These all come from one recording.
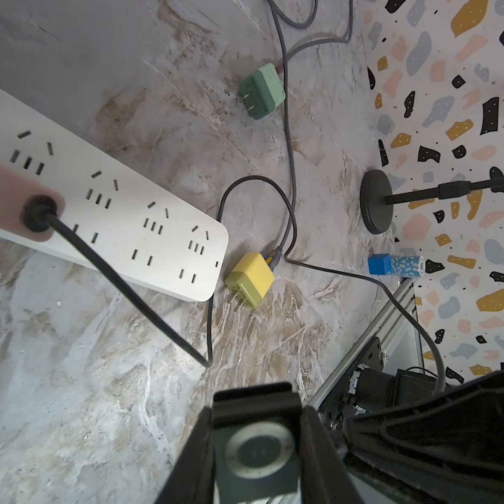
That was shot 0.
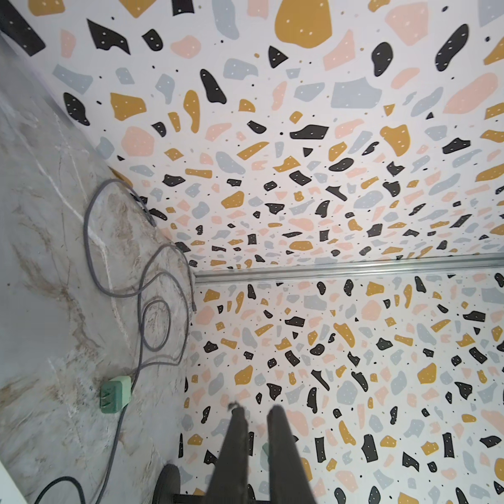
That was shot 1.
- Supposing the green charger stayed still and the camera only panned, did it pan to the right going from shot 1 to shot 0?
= no
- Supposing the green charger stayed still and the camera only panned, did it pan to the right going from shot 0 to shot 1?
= yes
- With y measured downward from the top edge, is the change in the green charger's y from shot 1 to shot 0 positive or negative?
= negative
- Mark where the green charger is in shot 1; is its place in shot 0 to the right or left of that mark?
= right
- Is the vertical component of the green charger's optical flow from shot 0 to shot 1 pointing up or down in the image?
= down
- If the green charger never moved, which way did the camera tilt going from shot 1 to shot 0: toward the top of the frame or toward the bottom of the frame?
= toward the bottom of the frame
